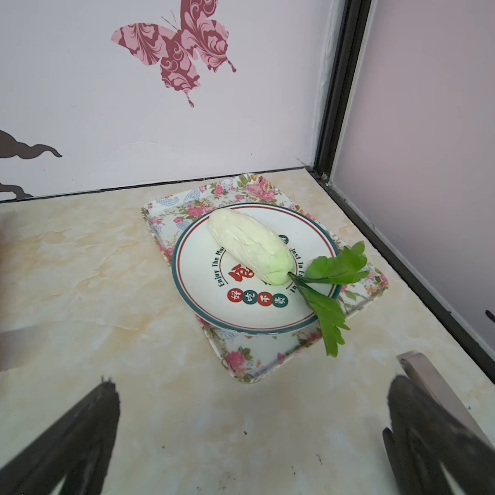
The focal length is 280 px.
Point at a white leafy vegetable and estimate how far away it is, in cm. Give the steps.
Pixel: (253, 244)
Edge pixels: (239, 260), (266, 227)
Apparent size = √((266 - 239)² + (260 - 227)²) = 43 px
Actual size ≈ 5.0 cm
Distance = focal length × actual size / apparent size = 280 × 5.0 / 43 = 32.6 cm
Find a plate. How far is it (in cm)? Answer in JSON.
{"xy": [243, 305], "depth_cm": 31.0}
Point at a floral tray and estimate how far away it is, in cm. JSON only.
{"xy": [251, 356], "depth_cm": 26.6}
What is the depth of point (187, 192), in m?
0.459
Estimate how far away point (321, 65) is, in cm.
52.4
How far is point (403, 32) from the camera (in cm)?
40.0
